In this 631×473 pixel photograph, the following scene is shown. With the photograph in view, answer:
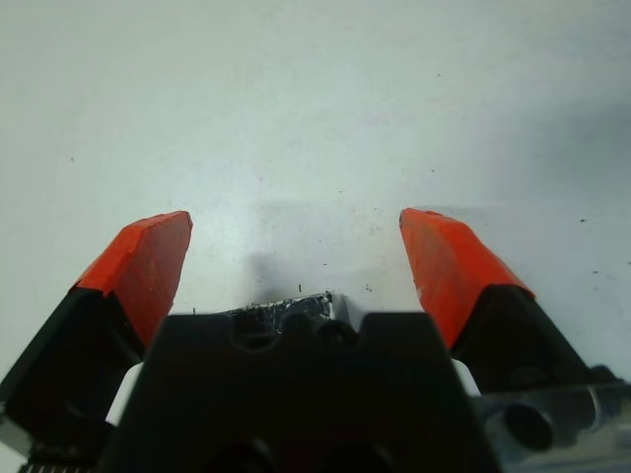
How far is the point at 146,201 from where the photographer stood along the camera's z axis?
14.8cm

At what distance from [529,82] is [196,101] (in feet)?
0.49

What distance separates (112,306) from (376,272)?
0.08 m

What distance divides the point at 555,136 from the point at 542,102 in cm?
1.5

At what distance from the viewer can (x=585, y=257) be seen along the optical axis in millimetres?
91

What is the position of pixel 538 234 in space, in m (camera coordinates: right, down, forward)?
(0.080, -0.004, 0.097)

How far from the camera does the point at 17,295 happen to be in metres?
0.15

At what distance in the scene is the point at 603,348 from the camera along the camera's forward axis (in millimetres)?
83

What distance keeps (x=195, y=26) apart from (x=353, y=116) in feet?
0.41

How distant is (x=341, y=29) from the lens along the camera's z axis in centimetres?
14.5

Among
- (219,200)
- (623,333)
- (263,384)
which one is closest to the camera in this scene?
(263,384)

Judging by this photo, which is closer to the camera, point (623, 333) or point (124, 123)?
point (623, 333)

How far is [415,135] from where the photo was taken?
0.12 metres

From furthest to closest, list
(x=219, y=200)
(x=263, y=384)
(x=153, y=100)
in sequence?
(x=153, y=100), (x=219, y=200), (x=263, y=384)

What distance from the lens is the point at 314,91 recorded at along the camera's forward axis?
0.14 meters

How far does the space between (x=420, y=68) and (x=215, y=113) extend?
0.10 metres

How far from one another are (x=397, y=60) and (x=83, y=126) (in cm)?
18.1

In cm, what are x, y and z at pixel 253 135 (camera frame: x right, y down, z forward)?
(-2.0, -5.3, 14.1)

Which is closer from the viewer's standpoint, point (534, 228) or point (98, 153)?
point (534, 228)

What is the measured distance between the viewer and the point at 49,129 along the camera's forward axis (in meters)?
0.19

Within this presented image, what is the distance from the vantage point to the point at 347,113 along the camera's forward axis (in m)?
0.13

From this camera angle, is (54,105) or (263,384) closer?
(263,384)

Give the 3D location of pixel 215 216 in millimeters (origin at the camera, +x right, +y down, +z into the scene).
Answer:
(-37, -14, 134)
